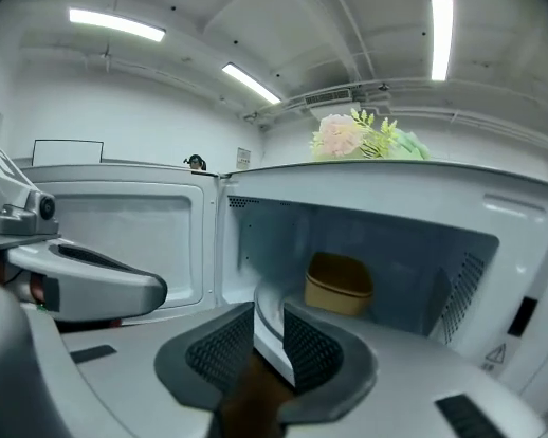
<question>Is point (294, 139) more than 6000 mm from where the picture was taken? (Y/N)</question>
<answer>N</answer>
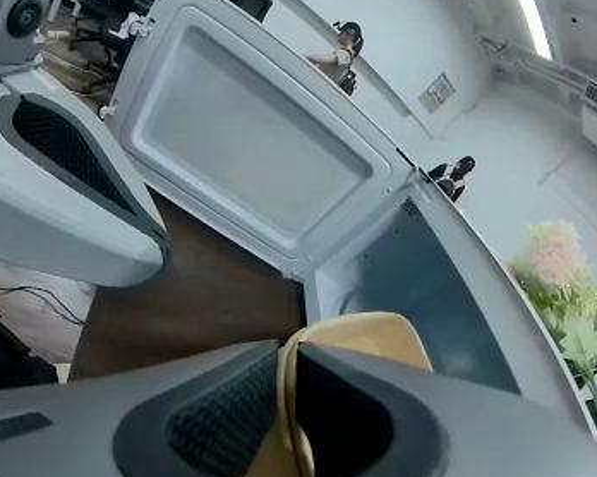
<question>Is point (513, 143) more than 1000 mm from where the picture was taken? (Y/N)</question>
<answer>Y</answer>
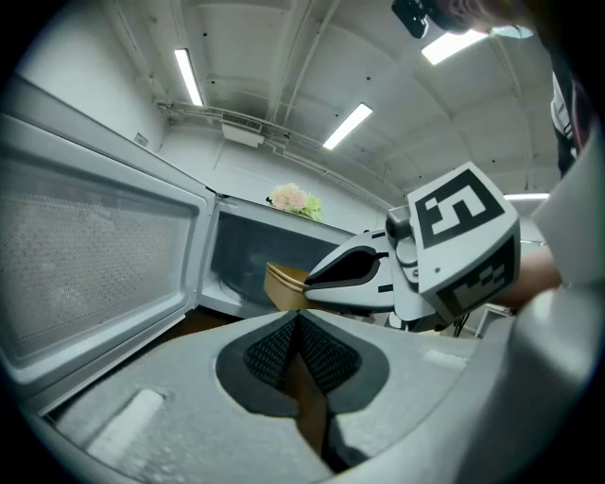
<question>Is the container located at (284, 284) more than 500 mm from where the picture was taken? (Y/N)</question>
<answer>N</answer>
